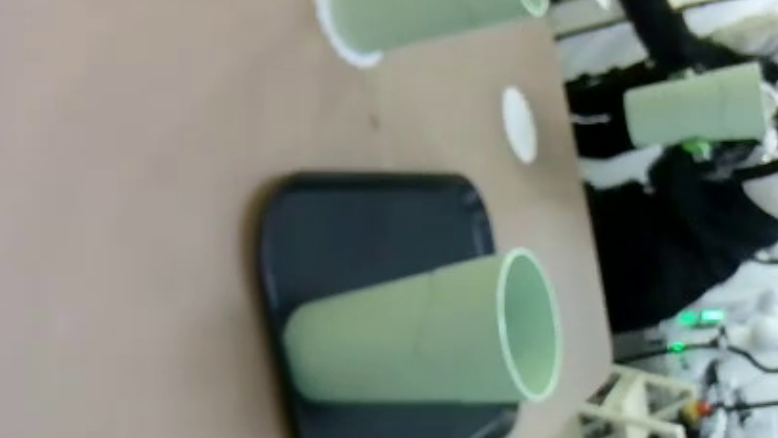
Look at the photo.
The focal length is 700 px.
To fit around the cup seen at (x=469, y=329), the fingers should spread 7.3 centimeters.
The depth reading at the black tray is 50.4 centimeters.
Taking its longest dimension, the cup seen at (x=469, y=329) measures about 17.3 centimeters.
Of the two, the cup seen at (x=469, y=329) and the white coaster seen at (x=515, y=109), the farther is the white coaster.
